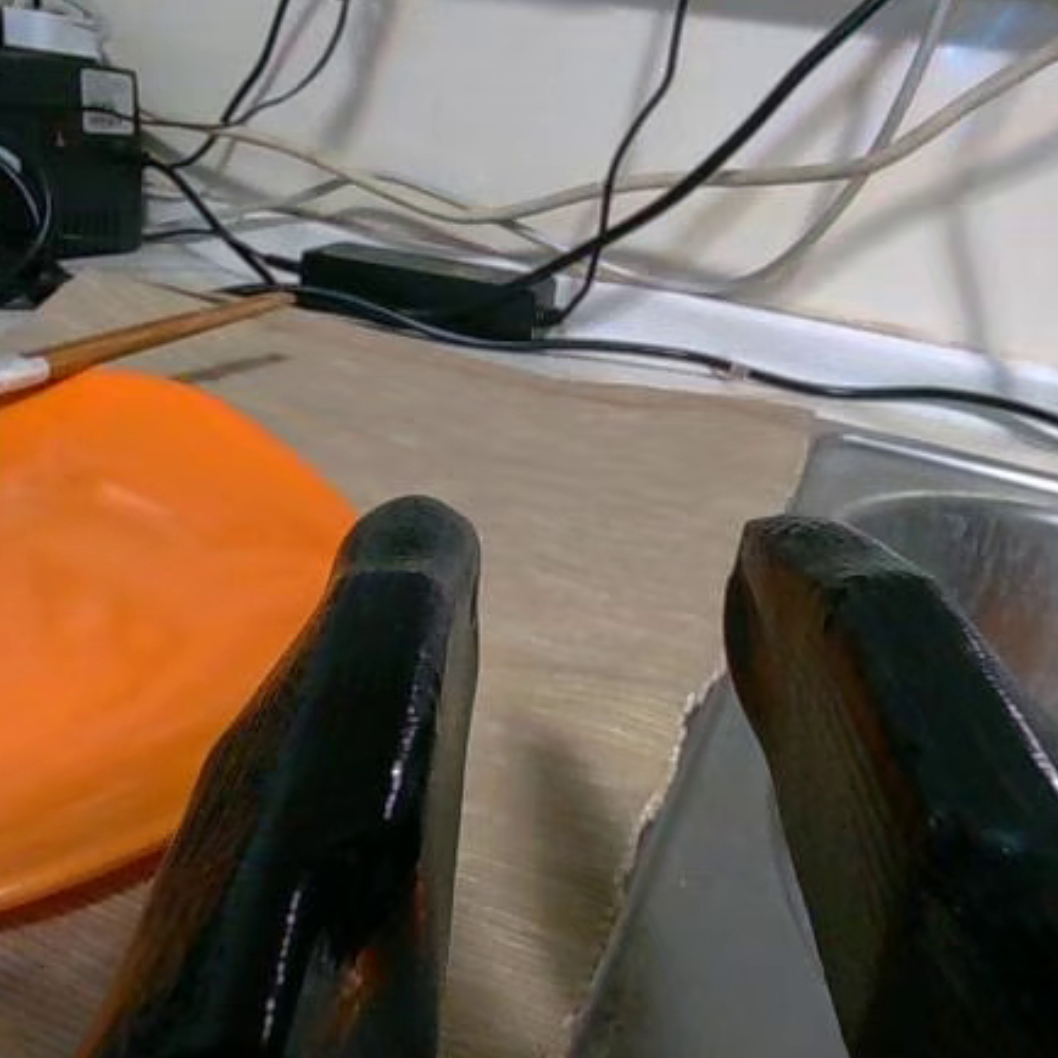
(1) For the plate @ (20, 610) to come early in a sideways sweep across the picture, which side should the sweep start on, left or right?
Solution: left
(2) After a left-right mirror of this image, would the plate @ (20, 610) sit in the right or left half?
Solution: right
